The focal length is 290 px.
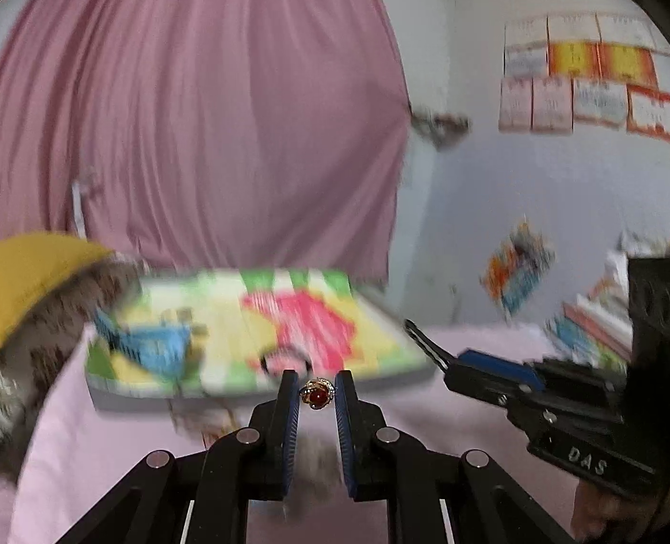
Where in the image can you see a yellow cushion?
(10, 282)

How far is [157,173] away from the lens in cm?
106.1

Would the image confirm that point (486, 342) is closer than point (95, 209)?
Yes

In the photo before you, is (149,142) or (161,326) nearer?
(161,326)

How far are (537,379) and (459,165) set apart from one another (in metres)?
1.482

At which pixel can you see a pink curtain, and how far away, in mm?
(187, 115), 1011 mm

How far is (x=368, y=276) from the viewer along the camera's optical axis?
158.1 centimetres

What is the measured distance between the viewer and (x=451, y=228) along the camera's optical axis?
1.416 metres

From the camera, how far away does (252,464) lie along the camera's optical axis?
0.204ft

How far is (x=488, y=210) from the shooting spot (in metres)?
1.186

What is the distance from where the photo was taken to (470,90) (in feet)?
4.029

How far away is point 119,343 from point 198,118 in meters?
1.170

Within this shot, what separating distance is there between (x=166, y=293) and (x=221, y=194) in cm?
93.4

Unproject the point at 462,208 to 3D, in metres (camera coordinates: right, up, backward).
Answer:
(0.632, 0.328, -1.339)

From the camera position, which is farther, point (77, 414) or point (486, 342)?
point (486, 342)

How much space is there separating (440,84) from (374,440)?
182.3cm

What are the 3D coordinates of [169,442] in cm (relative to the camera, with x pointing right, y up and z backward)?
(-12.0, -12.2, -16.2)

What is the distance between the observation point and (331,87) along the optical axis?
3.774 feet

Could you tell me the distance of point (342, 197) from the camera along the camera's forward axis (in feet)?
4.497
